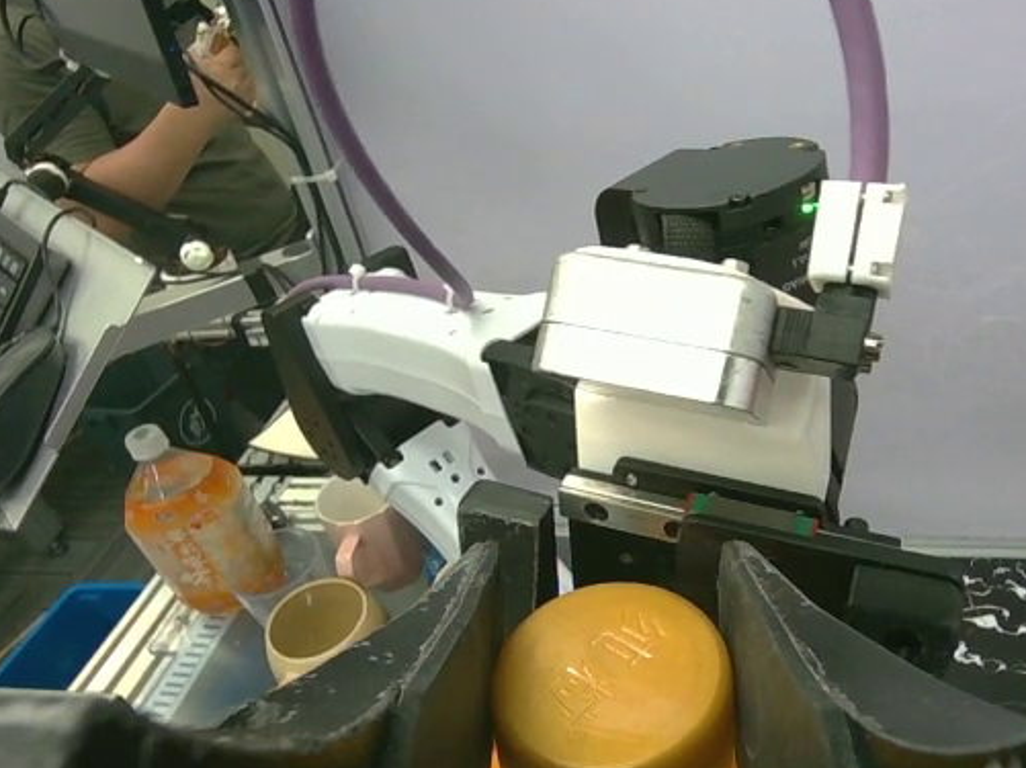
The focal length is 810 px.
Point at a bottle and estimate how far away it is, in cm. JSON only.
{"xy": [195, 521], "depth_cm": 71.5}
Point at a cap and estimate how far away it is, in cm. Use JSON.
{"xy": [613, 699], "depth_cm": 11.7}
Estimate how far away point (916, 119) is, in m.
0.563
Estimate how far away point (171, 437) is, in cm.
206.8
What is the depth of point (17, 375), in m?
0.458
